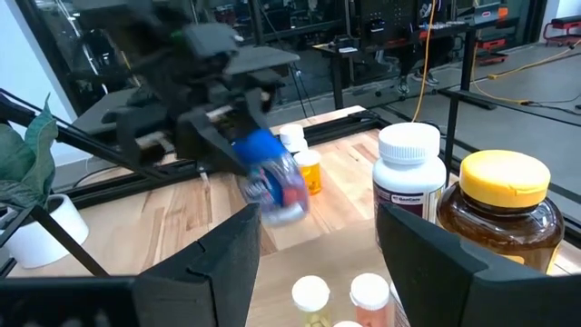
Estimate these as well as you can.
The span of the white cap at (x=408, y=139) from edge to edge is 5cm.
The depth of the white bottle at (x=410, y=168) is 24cm.
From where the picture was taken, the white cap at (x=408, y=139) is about 24cm away.
